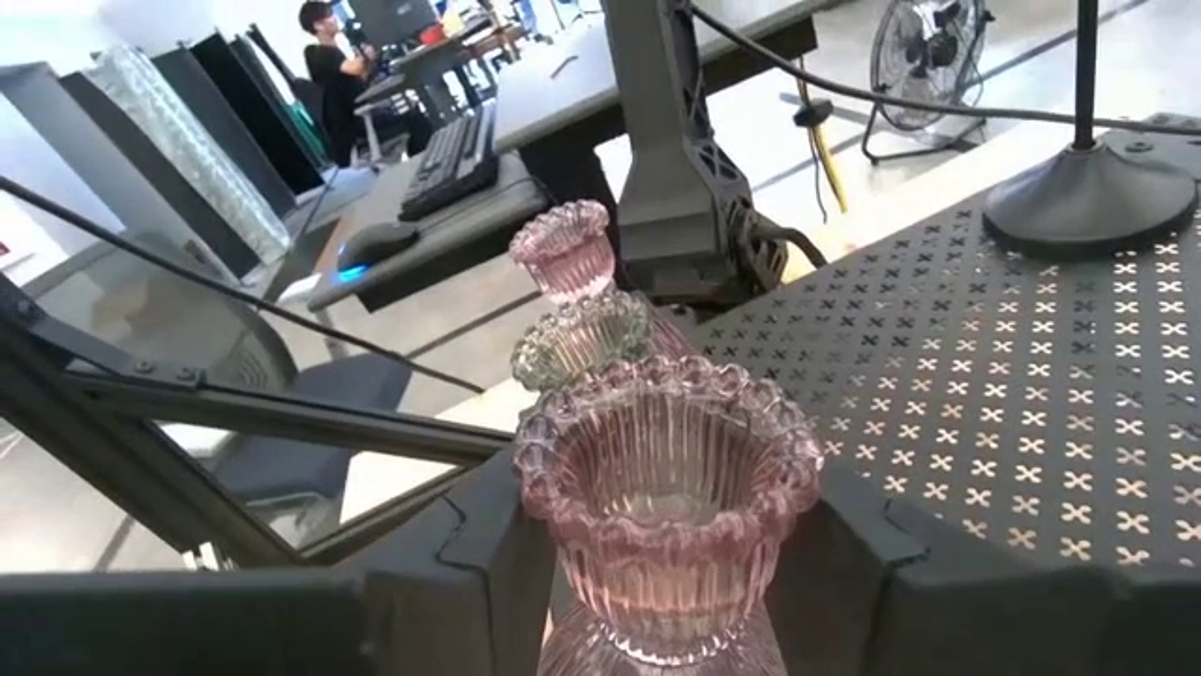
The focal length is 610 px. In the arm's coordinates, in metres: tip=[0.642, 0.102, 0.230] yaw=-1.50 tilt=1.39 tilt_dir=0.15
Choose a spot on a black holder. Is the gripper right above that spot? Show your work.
Black holder: at (1085, 207)
Where the gripper would land: below the picture
Gap right in the picture ~ 0.165 m
Gap up in the picture ~ 0.146 m
Picture right, in the arm's axes = (cos(yaw), sin(yaw)) = (cos(-1.50), sin(-1.50)) = (0.071, -0.997)
Picture up, in the arm's axes = (-sin(yaw), cos(yaw)) = (0.997, 0.071)
Move = gap right * picture right + gap up * picture up = 0.165 * (0.071, -0.997) + 0.146 * (0.997, 0.071) = (0.157, -0.154) m
Goal = tip + move = (0.642, 0.102) + (0.157, -0.154) = (0.799, -0.052) m
Distance to move = sqrt(0.157**2 + (-0.154)**2) = 0.220 m
Lined up (within 0.02 m)? 0.220 >= 0.02, so no
